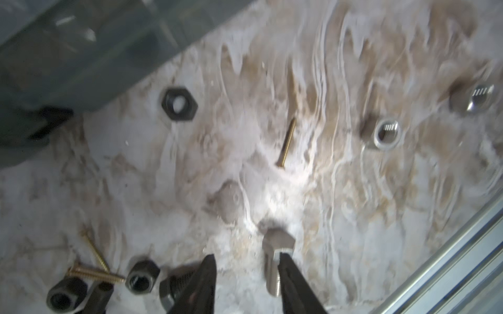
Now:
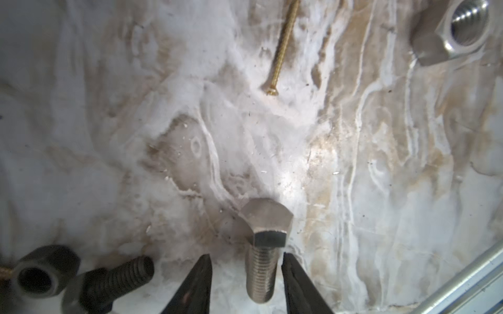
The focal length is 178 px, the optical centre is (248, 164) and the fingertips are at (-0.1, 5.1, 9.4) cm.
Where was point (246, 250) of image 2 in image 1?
[265, 261]
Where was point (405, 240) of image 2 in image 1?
[369, 254]
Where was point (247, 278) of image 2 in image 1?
[266, 281]
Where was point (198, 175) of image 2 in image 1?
[236, 215]
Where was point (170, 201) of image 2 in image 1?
[219, 231]
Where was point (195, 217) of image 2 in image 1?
[233, 241]
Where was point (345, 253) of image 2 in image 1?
[330, 264]
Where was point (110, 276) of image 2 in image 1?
[183, 280]
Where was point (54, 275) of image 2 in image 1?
[150, 280]
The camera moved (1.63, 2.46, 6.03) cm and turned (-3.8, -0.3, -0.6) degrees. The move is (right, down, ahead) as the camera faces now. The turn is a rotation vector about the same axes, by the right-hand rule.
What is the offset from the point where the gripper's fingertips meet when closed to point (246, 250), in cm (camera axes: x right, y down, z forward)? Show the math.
Same point in image 1: (265, 261)
Lens distortion: small
Without the rotation = (265, 261) rotated by (3.8, 0.3, 0.6) degrees = (264, 246)
Shift in x = 264 - 246 = 18 px
Pixels from centre = 264 - 248 = 16 px
Depth = (focal length · move right - pixels from centre · move ahead) / shift = (178 · 1.63 - 16 · 6.03) / 18 = (290.14 - 96.48) / 18 = 193.66 / 18 = 10.8 cm
Right of the camera ≈ -0.1 cm
Down from the camera ≈ 4.8 cm
From the fingertips = (right, down, depth) - fingertips = (-0.1, 4.8, 10.8) - (-0.1, 5.1, 9.4) = (0.0, -0.3, 1.4) cm
Would the fingertips close on that exact spot? maybe
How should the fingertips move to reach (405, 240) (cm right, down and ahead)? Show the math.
Same point in image 1: (369, 254)
Lens distortion: small
Without the rotation = (369, 254) rotated by (3.8, 0.3, 0.6) degrees = (366, 241)
Shift in x = 366 - 405 = -39 px
Pixels from centre = 366 - 248 = 118 px
Depth = (focal length · move right - pixels from centre · move ahead) / shift = (178 · 1.63 - 118 · 6.03) / (-39) = (290.14 - 711.54) / (-39) = -421.4 / (-39) = 10.8 cm
Right of the camera ≈ 9.5 cm
Down from the camera ≈ 4.3 cm
From the fingertips = (right, down, depth) - fingertips = (9.5, 4.3, 10.8) - (-0.1, 5.1, 9.4) = (9.6, -0.8, 1.4) cm
Would the fingertips close on that exact spot? no
